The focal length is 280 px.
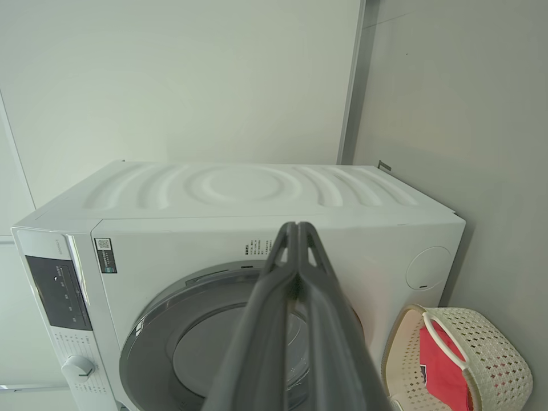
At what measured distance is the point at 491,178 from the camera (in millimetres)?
525

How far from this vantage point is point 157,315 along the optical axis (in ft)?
1.552

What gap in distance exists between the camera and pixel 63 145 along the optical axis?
101.6 cm

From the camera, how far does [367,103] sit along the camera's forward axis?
106.7 centimetres

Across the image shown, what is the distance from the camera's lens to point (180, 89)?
3.252 ft

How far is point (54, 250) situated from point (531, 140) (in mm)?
831

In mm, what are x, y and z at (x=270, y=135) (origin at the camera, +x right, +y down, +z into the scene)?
(-13, -262, 1066)

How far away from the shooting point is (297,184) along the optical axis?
2.243ft

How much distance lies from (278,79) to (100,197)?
69.8cm

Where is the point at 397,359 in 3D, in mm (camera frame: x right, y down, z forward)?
(278, 349, 586)

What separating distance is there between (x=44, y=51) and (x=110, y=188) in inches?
25.26

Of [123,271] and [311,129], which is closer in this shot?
[123,271]

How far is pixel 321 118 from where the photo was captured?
1.049m

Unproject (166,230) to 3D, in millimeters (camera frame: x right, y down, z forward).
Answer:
(-178, 42, 467)

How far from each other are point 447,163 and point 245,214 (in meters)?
0.504

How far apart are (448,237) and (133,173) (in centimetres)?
73.1

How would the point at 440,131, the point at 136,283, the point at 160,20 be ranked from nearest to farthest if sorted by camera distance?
1. the point at 136,283
2. the point at 440,131
3. the point at 160,20

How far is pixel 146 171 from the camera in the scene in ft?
2.398

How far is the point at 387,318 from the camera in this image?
0.566 m

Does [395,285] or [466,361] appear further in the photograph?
[395,285]

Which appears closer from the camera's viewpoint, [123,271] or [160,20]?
[123,271]

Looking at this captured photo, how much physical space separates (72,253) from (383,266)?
55.6 cm

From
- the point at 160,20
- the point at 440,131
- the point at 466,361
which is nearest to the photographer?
the point at 466,361
